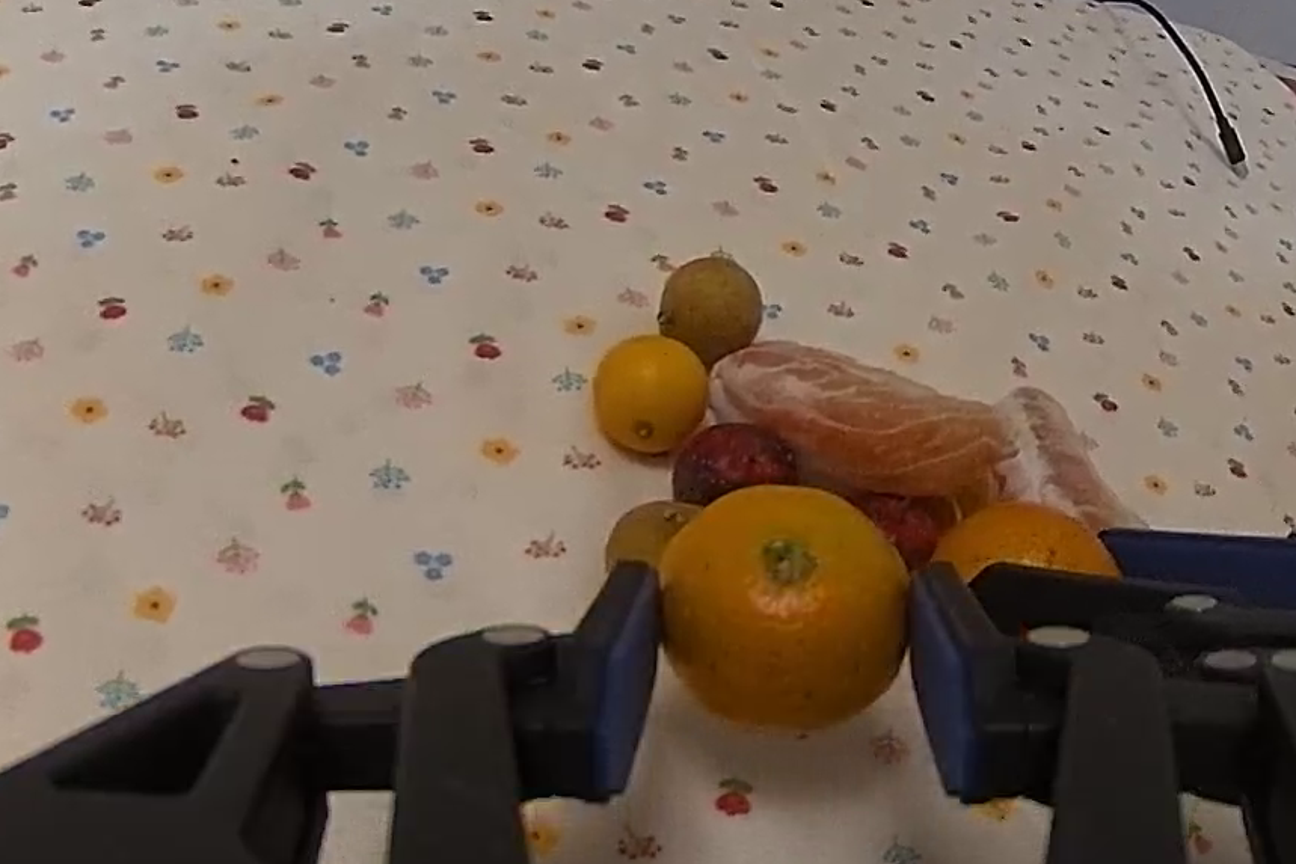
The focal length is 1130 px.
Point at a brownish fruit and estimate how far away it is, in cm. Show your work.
Position in the image: (723, 456)
Edges: (671, 473), (787, 446)
Span in the image = sqrt((787 - 671)^2 + (473 - 446)^2) = 119 px
Actual span ≈ 2.5 cm
Depth = focal length * actual span / span in the image = 1130 * 2.5 / 119 = 23.7 cm
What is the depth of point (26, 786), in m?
0.063
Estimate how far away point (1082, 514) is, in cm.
24.5
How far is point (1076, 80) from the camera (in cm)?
52.5
